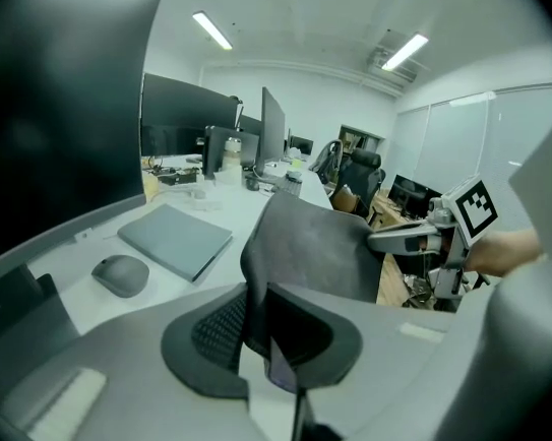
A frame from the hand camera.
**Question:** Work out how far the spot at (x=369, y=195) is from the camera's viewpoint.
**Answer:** 1.57 m

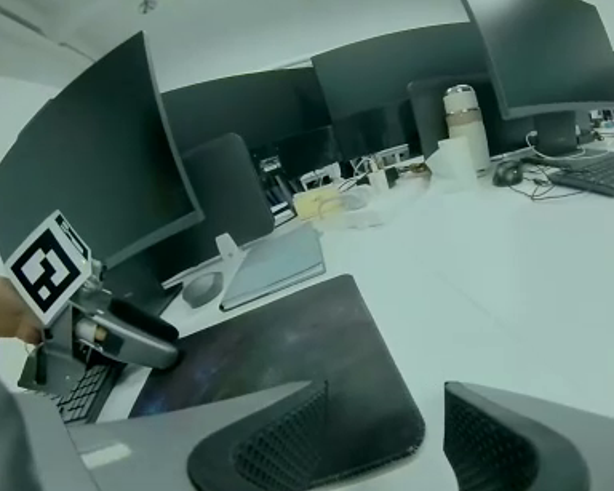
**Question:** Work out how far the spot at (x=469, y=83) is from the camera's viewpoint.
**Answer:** 0.47 m

